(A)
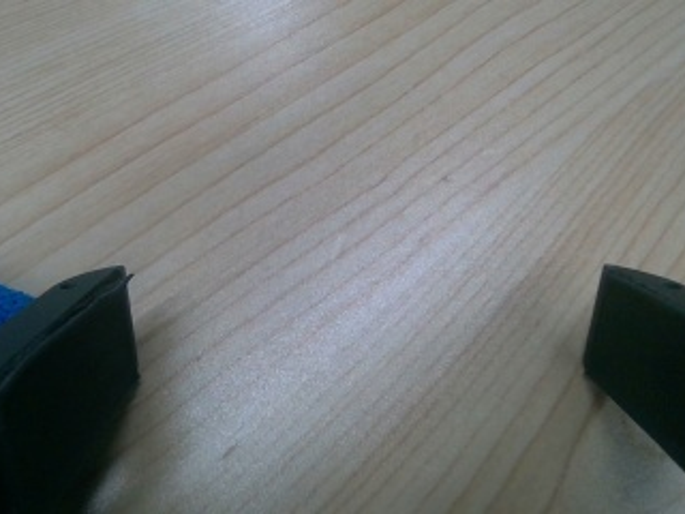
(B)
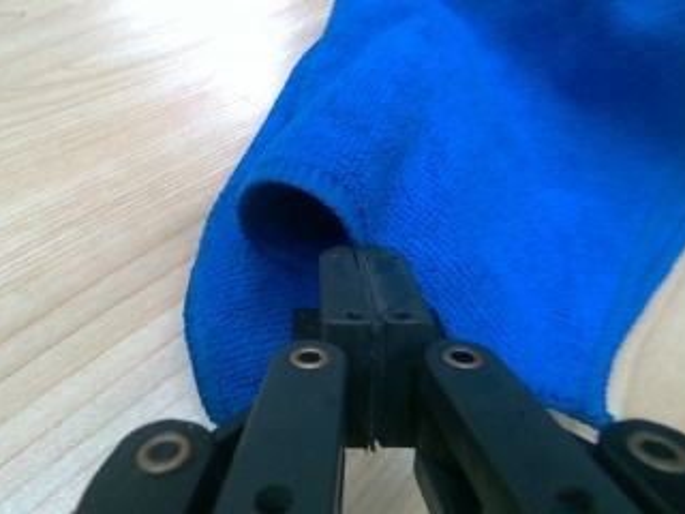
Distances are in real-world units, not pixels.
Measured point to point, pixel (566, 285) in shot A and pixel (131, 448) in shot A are 3.9 inches apart.
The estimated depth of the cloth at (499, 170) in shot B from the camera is 5.7 inches.
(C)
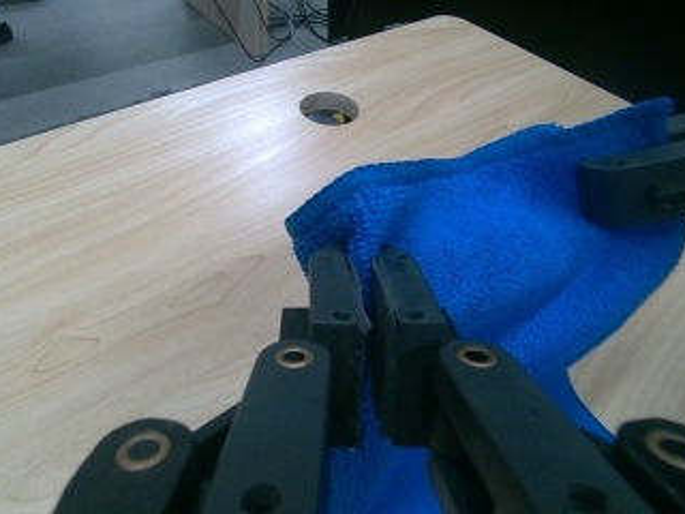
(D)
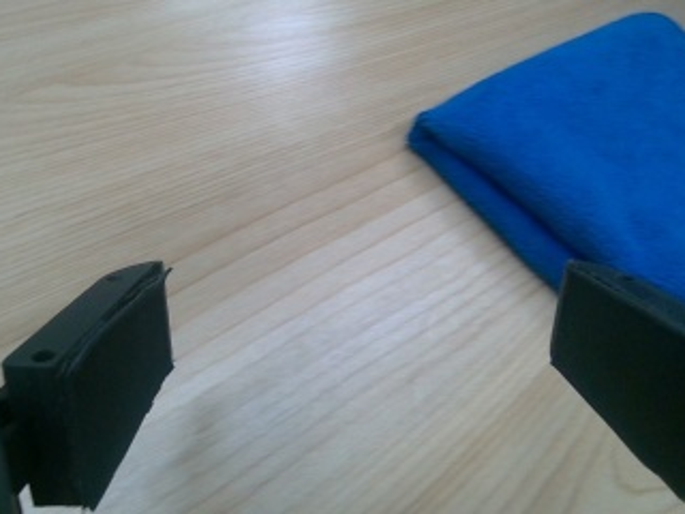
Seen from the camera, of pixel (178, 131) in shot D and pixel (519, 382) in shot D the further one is pixel (178, 131) in shot D.
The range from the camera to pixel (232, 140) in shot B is 6.6 inches.
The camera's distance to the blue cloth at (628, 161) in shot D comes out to 7.5 inches.
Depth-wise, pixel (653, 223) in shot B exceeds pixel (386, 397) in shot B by 2.9 inches.
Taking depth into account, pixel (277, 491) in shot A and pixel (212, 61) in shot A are 4.5 inches apart.
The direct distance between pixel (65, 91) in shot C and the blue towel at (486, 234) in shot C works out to 60.6 inches.
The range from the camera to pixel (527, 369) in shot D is 6.0 inches.
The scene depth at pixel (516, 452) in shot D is 5.5 inches.
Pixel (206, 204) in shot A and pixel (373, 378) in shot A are 2.2 inches apart.
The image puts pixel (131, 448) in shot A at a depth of 3.4 inches.
